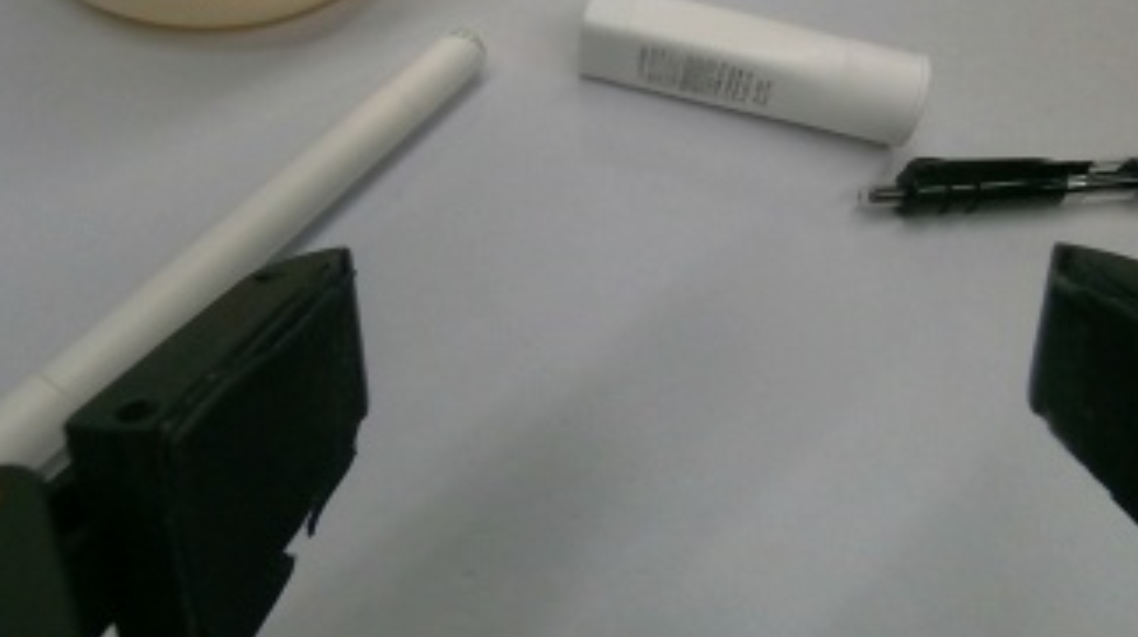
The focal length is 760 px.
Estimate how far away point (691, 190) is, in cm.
19.0
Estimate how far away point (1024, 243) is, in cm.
19.4
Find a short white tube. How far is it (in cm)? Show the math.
Pixel: (684, 50)
Endpoints: (583, 25), (923, 105)
Size in the image = √((923 - 583)² + (105 - 25)²) = 349 px
True size ≈ 8.8 cm
Distance from the camera = focal length × true size / size in the image = 760 × 8.8 / 349 = 19.2 cm
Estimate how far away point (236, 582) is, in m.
0.066
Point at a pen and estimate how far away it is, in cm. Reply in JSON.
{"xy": [943, 187], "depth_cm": 18.8}
